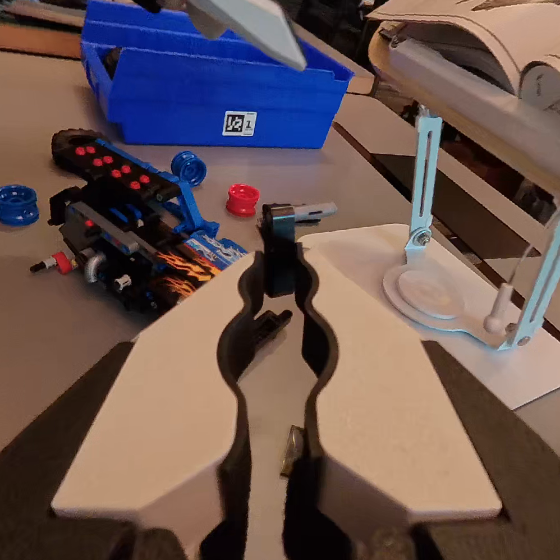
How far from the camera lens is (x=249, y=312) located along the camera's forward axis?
0.11 m

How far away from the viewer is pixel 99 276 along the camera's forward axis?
0.997ft

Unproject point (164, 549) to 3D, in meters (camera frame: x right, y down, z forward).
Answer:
(-0.015, 0.035, 0.057)

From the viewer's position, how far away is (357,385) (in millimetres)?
83

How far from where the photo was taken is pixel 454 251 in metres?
0.48

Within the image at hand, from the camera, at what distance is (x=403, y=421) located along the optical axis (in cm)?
7.6

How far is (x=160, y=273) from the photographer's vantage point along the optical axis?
0.900ft

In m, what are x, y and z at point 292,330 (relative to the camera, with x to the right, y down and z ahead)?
(0.010, 0.039, 0.334)

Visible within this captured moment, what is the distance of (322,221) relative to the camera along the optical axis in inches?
18.79

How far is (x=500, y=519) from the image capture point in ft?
0.20

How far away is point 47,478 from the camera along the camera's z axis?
0.215ft

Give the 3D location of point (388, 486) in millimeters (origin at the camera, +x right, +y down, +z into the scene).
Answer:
(16, 31, 65)
